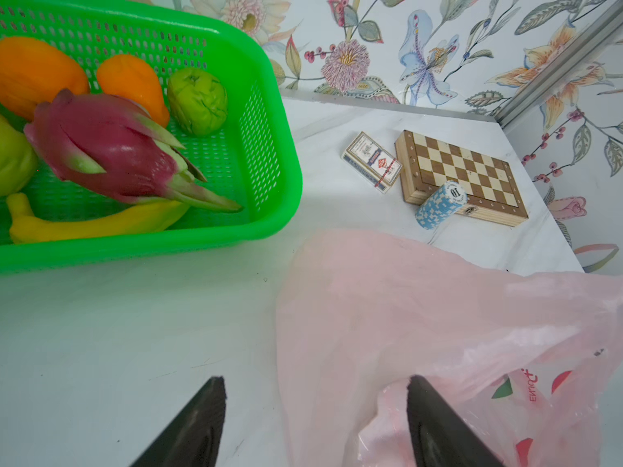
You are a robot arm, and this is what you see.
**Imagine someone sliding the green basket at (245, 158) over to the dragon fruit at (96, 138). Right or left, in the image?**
Left

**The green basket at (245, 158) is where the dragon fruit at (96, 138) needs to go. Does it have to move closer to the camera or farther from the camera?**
Farther

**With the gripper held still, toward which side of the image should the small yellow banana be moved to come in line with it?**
Right

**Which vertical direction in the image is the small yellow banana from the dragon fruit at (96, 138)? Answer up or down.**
Down

